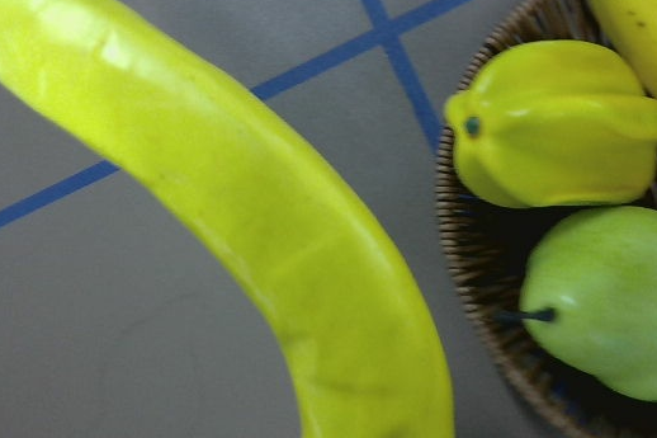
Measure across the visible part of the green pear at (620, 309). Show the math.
Real size ≈ 7.0 cm
Edge pixels: (620, 206), (620, 392)
Size in the image = 392 - 206 = 186 px
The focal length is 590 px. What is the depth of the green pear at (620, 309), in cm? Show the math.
Distance = focal length × real size / size in the image = 590 × 7.0 / 186 = 22.2 cm
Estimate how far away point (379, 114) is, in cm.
32.3
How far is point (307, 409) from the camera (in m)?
0.14
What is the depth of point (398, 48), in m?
0.33
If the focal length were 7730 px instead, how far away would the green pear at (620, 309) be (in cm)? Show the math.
Distance = focal length × real size / size in the image = 7730 × 7.0 / 186 = 290.9 cm
